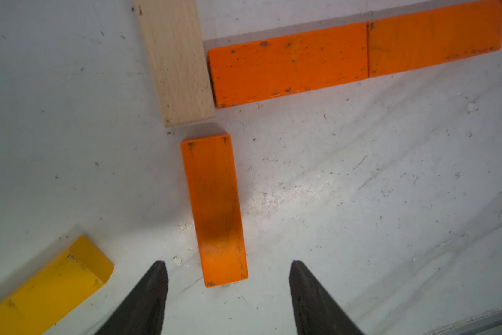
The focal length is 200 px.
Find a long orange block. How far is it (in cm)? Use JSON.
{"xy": [292, 63], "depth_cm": 11.0}
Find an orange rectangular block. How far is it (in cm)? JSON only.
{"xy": [206, 152], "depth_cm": 11.3}
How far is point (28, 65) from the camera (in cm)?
10.5
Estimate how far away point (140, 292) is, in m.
0.073
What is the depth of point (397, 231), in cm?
15.6
